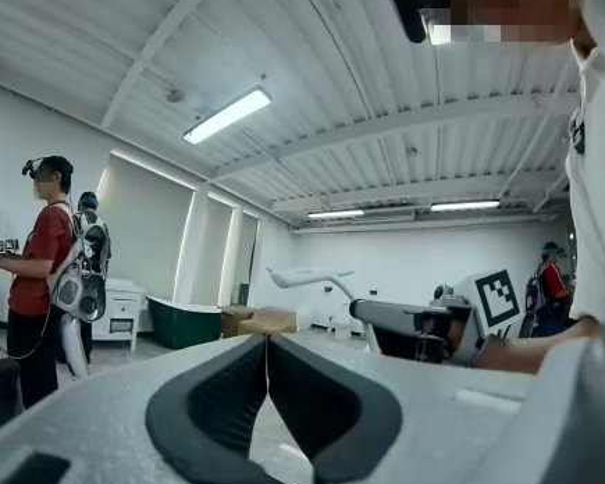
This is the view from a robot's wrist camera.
The spot at pixel [345, 67] appears at a camera distance of 1.51 meters.
Measured from the camera, the spot at pixel [273, 67] is 1.51 meters away.
Between the spot at pixel [328, 142] and the spot at pixel [177, 269], the nearer to the camera turns out to be the spot at pixel [328, 142].
The range from the camera to the spot at pixel [324, 53] is 1.38 meters.
